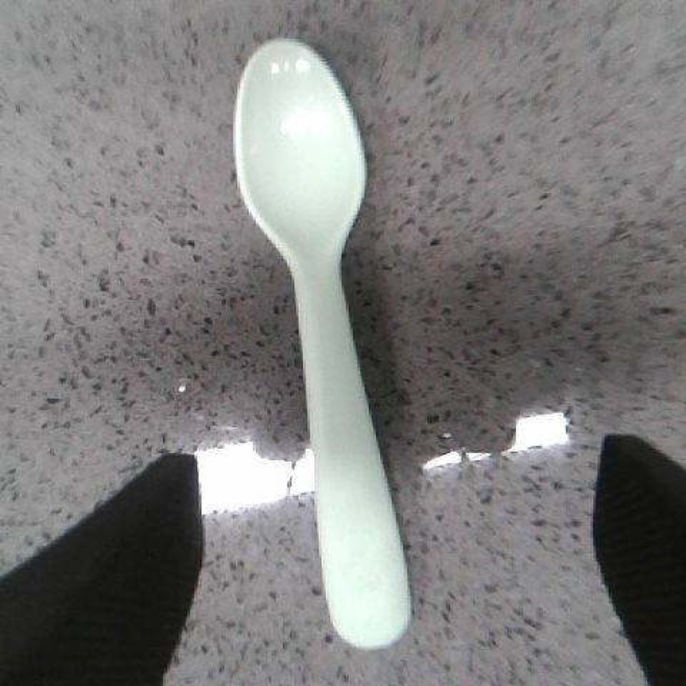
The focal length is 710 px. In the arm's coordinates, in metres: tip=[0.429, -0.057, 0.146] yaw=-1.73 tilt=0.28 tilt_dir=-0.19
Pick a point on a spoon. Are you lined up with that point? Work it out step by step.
Spoon: at (329, 358)
Going straight down, the gripper lands at: (384, 391)
Error right in the image ≈ -0.015 m
Error up in the image ≈ 0.011 m
Image right, in the arm's axes = (cos(yaw), sin(yaw)) = (cos(-1.73), sin(-1.73)) = (-0.159, -0.987)
Image up, in the arm's axes = (-sin(yaw), cos(yaw)) = (0.987, -0.159)
Move = error right · image right + error up · image up = -0.015 · (-0.159, -0.987) + 0.011 · (0.987, -0.159) = (0.013, 0.013) m
Goal = tip + move = (0.429, -0.057) + (0.013, 0.013) = (0.442, -0.044) m
Length of the move = √(0.013² + 0.013²) = 0.018 m
Lined up (within 0.02 m)? 0.018 < 0.02, so yes
